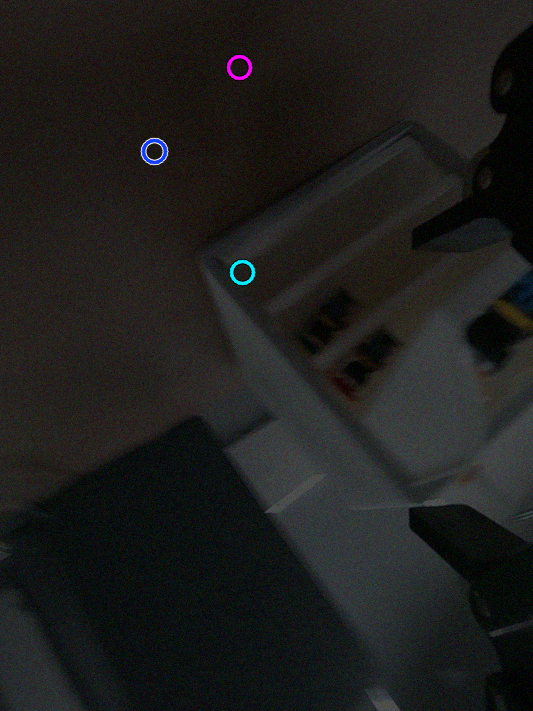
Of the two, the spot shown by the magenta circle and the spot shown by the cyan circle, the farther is the spot shown by the cyan circle.
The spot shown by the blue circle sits twelve inches from the camera.
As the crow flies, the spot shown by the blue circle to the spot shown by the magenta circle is three inches.
